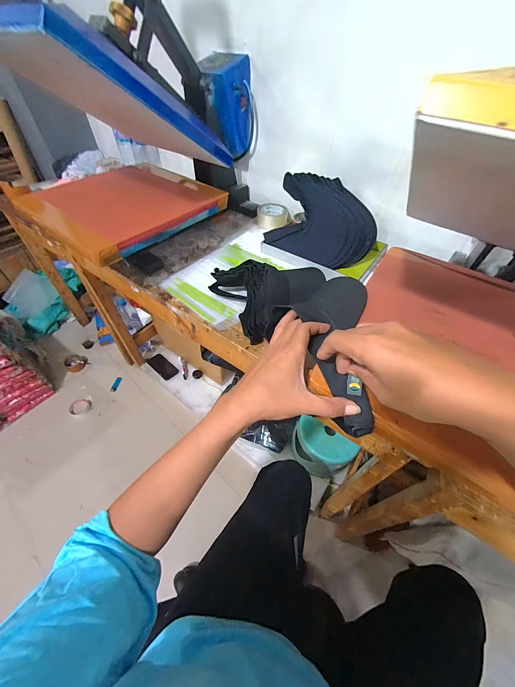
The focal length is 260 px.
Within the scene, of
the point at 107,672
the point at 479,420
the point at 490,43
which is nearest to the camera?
the point at 479,420

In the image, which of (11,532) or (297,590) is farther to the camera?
(11,532)

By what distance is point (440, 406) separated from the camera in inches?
7.98

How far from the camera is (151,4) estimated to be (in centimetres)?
49.3

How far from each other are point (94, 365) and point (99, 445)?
17.43 inches

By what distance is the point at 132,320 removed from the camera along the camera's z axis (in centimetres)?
137.6

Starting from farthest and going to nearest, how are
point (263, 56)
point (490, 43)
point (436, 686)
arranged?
point (263, 56) > point (490, 43) > point (436, 686)

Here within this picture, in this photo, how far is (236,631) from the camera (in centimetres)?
41.6

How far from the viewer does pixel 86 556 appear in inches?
11.14

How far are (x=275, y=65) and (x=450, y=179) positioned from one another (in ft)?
1.84

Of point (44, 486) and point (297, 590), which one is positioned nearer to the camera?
point (297, 590)

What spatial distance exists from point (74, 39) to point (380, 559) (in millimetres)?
1450

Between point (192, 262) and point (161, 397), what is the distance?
0.75m

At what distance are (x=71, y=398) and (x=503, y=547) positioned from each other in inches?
59.09

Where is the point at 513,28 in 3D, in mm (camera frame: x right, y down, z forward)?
(441, -543, 454)

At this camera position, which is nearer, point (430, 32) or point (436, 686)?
point (436, 686)

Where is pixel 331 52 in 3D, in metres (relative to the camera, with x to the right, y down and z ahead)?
(0.164, -0.647, 0.586)

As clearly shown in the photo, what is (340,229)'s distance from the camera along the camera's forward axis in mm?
673

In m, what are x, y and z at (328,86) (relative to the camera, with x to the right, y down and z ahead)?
(0.169, -0.609, 0.625)

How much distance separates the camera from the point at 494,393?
185 millimetres

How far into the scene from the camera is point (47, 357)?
4.873 ft

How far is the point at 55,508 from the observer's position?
3.427 feet

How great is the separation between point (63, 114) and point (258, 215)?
102.8 cm
